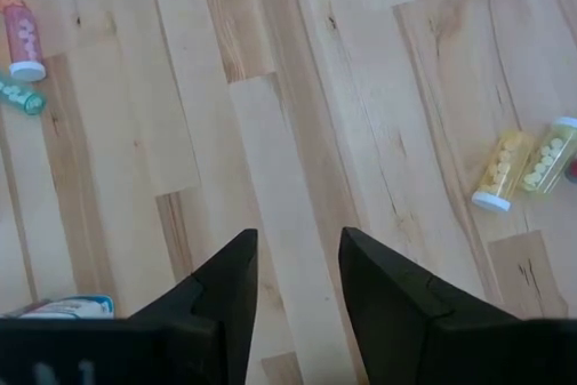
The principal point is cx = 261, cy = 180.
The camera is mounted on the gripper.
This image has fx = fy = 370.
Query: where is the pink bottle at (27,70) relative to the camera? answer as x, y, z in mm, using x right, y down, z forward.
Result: (-206, -98, 320)
